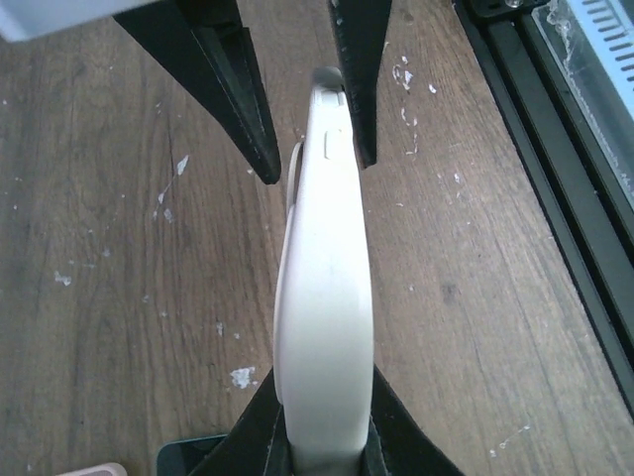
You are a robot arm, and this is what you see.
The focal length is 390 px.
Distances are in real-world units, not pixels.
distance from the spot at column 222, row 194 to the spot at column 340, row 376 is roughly 31.5 cm
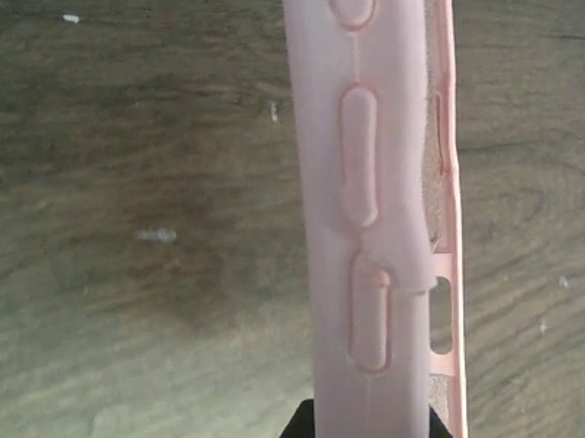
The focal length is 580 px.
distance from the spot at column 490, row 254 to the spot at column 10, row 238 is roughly 16.6 cm
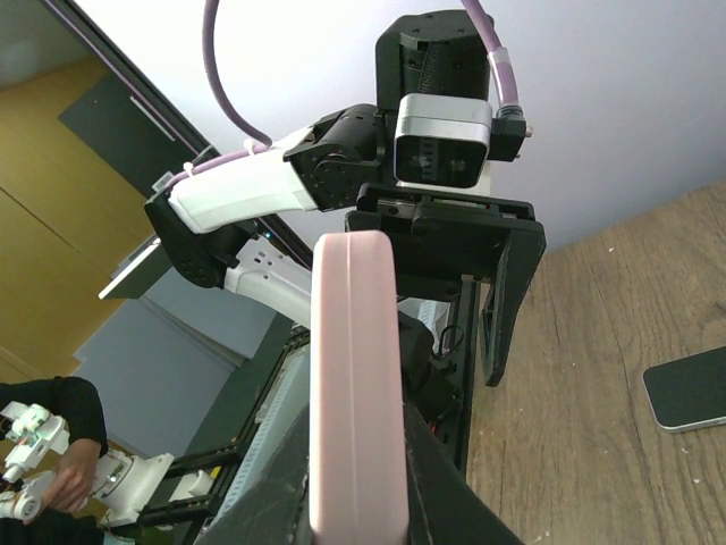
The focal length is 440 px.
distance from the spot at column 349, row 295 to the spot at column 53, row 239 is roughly 367.0 cm
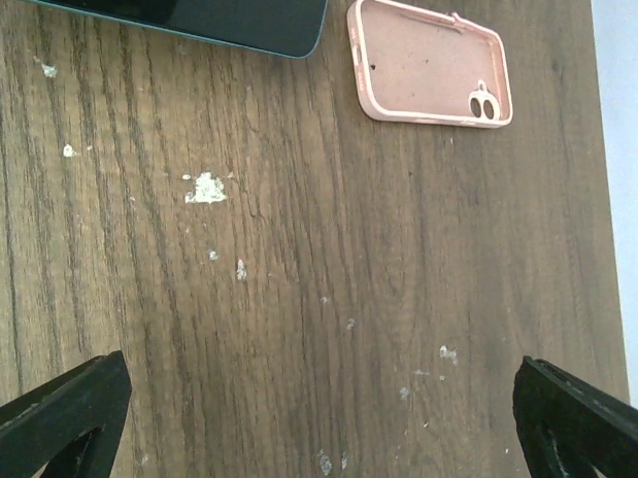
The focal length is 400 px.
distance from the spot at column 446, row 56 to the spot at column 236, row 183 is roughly 19.4 cm
